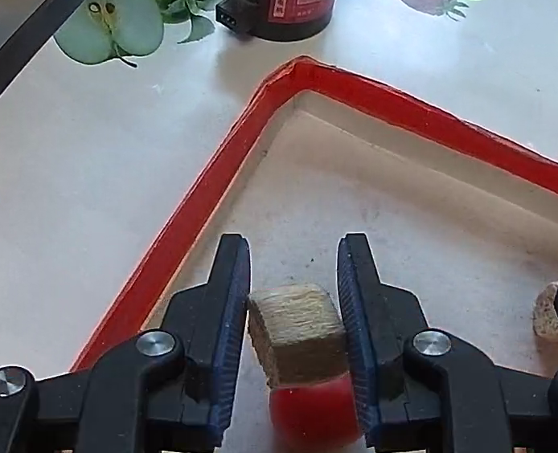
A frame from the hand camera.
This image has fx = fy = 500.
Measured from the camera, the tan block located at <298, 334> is 0.109 metres away.
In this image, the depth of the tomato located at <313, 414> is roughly 0.137 metres.
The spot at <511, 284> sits 0.185 metres from the camera.
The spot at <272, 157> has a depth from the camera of 0.201 metres.
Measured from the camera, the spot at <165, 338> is 0.086 metres away.
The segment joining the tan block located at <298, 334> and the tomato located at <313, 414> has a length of 0.042 metres.
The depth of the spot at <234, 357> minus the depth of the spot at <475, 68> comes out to -0.144 metres.
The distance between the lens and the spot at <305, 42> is 0.235 metres.
